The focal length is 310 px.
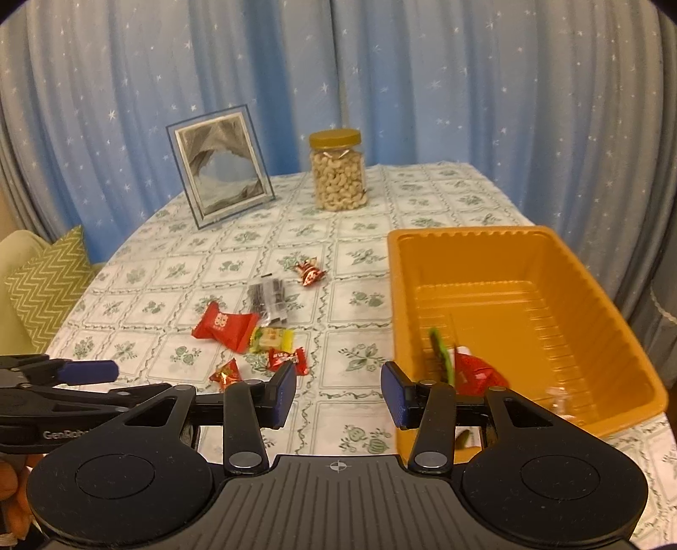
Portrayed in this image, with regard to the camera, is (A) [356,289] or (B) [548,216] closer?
(A) [356,289]

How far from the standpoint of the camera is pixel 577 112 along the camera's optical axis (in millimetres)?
579

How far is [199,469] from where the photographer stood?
0.167 ft

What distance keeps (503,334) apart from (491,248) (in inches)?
4.20

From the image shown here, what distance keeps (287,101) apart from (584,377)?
871 mm

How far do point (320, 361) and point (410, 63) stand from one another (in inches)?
29.72

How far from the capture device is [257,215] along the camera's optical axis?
598 millimetres

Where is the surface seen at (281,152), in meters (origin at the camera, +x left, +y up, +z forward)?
(0.156, 0.393, 0.819)

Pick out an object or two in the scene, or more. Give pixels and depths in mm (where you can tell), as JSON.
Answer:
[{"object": "green snack", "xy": [442, 358], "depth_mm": 244}, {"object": "yellow candy", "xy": [272, 339], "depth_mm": 315}, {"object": "green zigzag cushion", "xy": [47, 279]}, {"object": "large red pack", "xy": [224, 326], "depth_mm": 322}, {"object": "orange tray", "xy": [508, 313], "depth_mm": 314}]

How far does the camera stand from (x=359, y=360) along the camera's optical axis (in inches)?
11.67

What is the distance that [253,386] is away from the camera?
9.3 cm

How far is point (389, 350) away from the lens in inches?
11.86

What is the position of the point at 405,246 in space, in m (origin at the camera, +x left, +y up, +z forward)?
(-0.077, 0.052, 0.350)

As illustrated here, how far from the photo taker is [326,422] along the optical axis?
0.811ft

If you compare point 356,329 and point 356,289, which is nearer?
point 356,329

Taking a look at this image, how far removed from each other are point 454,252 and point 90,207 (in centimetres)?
126.4

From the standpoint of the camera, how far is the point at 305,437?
238mm

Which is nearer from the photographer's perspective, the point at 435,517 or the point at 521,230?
the point at 435,517
